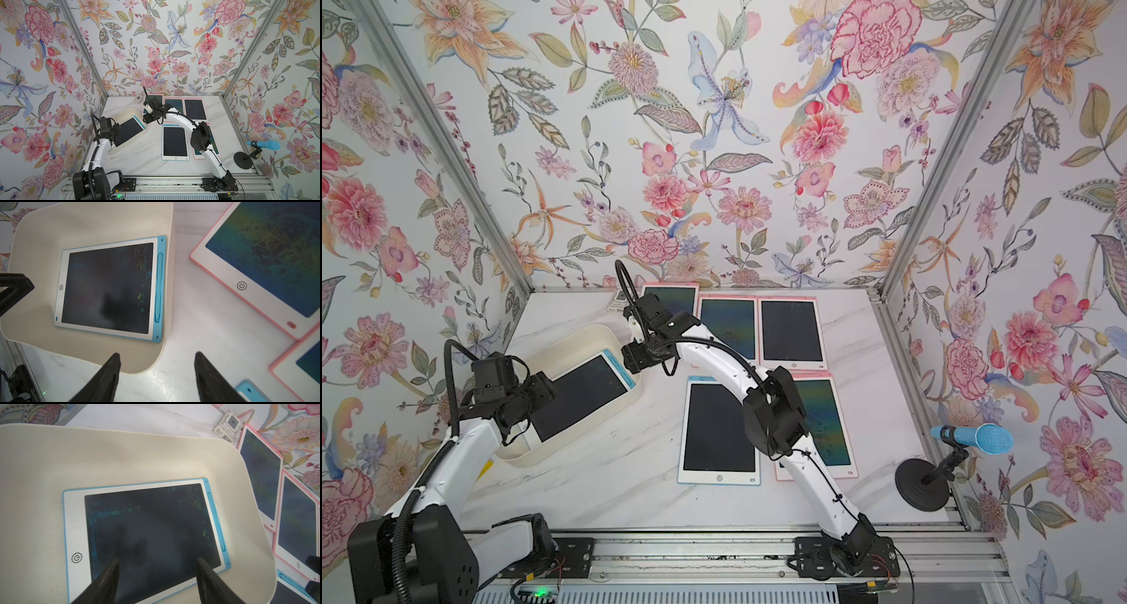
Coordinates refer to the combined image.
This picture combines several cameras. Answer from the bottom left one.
I'm wondering whether the screen located at (x=151, y=525) is less wide than 10 cm.
Answer: no
